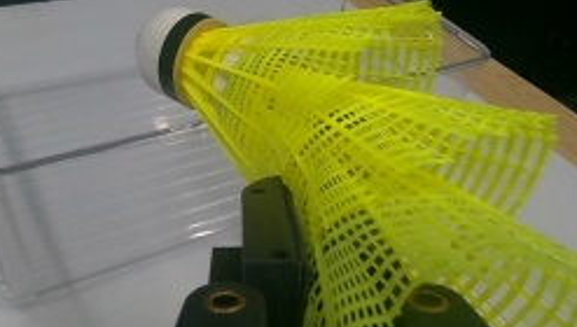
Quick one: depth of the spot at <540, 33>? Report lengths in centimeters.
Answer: 141.6 centimeters
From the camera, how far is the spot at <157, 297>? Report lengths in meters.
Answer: 0.220 meters
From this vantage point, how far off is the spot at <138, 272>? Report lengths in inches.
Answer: 9.0 inches
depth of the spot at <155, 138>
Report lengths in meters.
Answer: 0.182 meters
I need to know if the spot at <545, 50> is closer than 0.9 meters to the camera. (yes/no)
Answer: No
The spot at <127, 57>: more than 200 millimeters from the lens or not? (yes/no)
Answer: Yes
